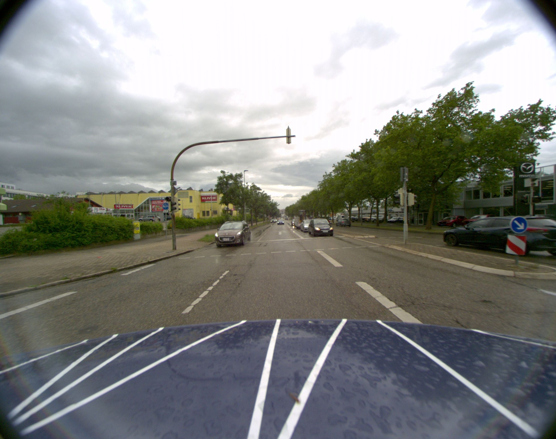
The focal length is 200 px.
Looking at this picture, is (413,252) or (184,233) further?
(184,233)

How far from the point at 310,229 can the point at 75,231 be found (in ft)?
52.6

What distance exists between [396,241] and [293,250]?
7.25 m

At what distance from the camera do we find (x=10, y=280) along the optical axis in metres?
6.01

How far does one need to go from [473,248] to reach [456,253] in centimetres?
69

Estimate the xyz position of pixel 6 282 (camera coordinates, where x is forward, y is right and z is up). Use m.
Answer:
(5.88, -8.22, -1.82)

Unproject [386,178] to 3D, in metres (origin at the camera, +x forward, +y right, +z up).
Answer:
(17.38, 9.57, 3.88)

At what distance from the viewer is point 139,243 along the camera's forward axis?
47.3 feet

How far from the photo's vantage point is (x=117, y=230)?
13425 millimetres

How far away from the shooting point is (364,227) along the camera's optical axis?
101 ft

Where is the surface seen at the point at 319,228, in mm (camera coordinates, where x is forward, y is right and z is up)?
(16033, 3310, -571)

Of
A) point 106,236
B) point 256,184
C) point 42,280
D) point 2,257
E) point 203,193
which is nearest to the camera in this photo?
point 42,280

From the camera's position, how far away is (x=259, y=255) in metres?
9.31

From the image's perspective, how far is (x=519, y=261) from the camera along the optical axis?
4.92m

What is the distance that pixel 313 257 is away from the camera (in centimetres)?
844

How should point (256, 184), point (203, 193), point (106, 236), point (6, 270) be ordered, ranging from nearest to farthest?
1. point (6, 270)
2. point (106, 236)
3. point (256, 184)
4. point (203, 193)

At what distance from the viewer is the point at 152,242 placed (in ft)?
49.2

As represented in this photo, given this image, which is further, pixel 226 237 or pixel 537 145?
pixel 537 145

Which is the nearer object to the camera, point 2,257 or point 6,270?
point 6,270

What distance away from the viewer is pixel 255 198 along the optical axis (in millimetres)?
38384

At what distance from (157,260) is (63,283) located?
3.10 metres

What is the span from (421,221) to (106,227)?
151 ft

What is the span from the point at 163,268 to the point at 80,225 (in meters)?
7.72
